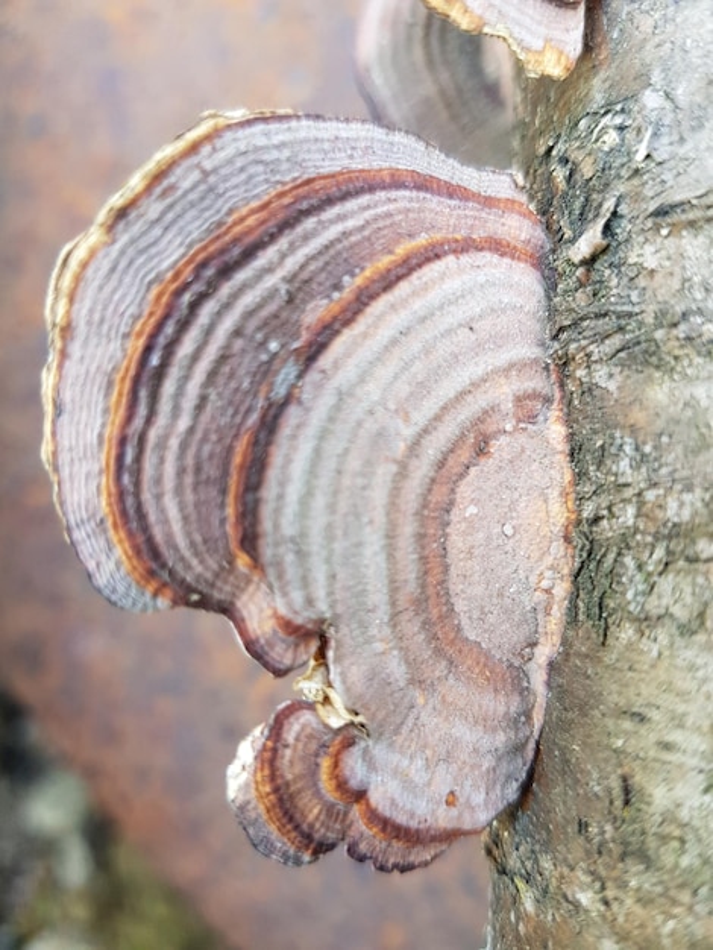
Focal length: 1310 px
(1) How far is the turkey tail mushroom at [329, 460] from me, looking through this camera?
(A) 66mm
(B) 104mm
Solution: B
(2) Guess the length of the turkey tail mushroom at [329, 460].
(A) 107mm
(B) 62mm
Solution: B
